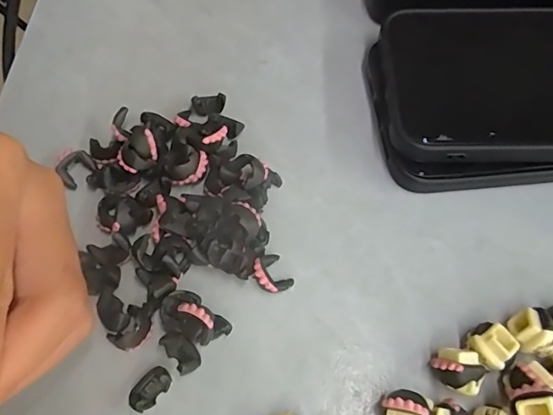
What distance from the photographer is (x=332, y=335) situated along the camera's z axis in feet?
0.600

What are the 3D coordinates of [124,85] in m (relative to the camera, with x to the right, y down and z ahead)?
(-0.071, -0.057, 0.230)

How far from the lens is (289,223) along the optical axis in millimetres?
204

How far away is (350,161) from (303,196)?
1.06 inches

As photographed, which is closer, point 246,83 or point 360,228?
point 360,228

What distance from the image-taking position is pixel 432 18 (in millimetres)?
228

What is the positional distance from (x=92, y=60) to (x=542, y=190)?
0.713ft

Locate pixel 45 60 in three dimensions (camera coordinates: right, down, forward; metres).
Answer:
(-0.114, -0.073, 0.242)

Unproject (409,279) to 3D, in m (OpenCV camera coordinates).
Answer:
(0.053, 0.029, 0.195)

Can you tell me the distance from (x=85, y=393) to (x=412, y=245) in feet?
0.446

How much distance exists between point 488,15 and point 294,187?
12.2cm

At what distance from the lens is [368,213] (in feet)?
0.676

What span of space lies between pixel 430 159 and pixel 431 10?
0.078 metres

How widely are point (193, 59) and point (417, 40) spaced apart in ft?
0.352

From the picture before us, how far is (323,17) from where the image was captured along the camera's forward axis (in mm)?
258

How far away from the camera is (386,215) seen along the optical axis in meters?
0.206

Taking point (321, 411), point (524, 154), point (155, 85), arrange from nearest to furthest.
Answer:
point (321, 411), point (524, 154), point (155, 85)

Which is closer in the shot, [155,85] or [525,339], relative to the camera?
[525,339]

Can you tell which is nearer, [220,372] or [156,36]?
[220,372]

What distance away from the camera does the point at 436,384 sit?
0.175 m

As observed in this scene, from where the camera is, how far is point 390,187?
0.212 m

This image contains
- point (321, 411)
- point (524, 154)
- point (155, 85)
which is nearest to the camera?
point (321, 411)

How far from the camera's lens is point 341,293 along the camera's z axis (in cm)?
19.0
